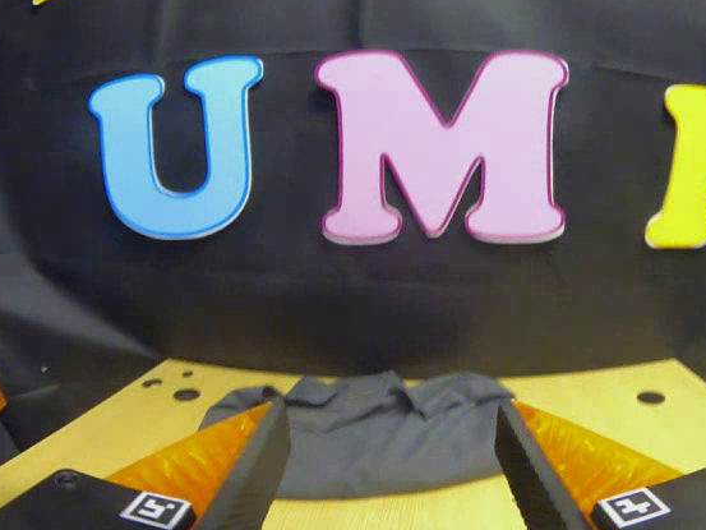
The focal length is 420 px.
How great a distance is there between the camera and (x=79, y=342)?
29.57 inches

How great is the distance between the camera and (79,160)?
59.1 cm

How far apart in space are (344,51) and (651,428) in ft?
2.743

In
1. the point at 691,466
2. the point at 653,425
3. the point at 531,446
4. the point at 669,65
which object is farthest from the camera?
the point at 653,425

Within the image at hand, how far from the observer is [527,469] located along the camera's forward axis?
0.097m

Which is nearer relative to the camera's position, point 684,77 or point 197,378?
point 684,77

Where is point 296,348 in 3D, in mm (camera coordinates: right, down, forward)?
(-105, 174, 740)

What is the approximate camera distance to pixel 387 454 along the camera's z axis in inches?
21.20

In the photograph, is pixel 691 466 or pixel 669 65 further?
pixel 669 65

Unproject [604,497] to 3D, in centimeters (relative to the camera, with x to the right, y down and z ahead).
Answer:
(5.8, 6.6, 7.0)

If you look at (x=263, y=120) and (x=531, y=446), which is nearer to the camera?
(x=531, y=446)

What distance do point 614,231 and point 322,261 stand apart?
1.536 ft

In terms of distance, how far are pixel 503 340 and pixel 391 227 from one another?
0.999 ft

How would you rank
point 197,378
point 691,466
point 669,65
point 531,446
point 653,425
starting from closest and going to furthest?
1. point 531,446
2. point 691,466
3. point 669,65
4. point 653,425
5. point 197,378

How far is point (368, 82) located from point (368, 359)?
52.7cm

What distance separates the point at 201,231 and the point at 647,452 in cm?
80.9

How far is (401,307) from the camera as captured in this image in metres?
0.660

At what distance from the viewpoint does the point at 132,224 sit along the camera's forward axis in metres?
0.630

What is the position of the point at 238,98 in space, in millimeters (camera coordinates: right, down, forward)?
(-175, -273, 543)

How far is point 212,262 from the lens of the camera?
26.15 inches

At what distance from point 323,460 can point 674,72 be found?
87.6 cm

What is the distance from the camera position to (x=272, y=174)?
588 mm

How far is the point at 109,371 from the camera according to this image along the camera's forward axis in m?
0.785
